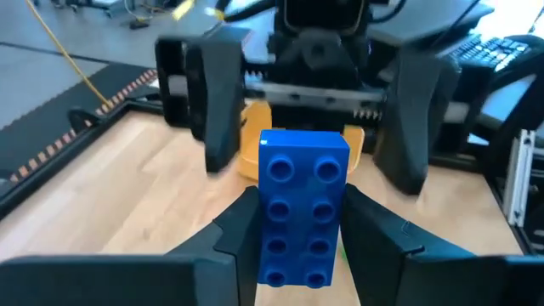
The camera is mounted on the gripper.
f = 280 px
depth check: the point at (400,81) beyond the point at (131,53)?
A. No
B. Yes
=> A
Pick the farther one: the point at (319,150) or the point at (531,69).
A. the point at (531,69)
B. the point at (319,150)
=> A
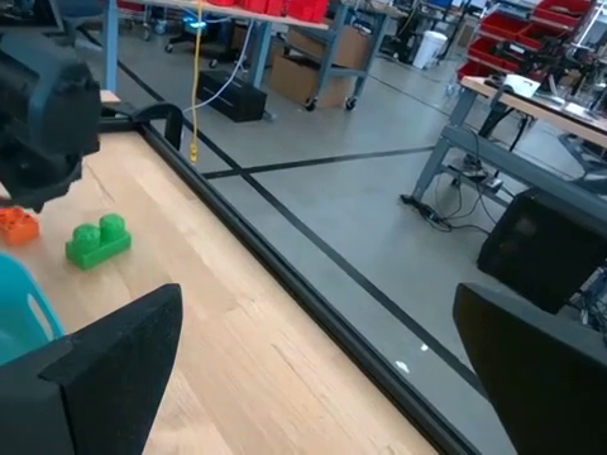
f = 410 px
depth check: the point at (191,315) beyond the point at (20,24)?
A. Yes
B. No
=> A
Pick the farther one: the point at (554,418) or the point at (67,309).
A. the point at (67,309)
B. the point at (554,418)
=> A
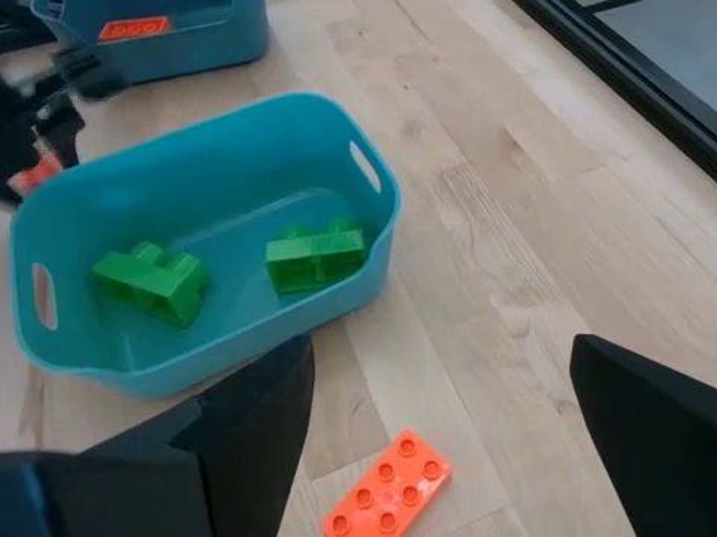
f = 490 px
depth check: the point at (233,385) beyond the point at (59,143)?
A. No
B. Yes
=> A
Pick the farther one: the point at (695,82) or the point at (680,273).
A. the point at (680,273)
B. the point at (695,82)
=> B
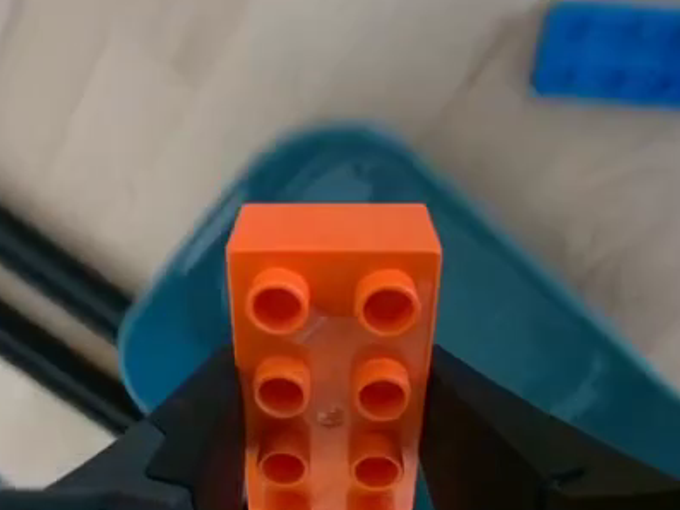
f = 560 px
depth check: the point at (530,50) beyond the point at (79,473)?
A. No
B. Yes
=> B
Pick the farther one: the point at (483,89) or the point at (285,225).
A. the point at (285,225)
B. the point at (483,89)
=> B
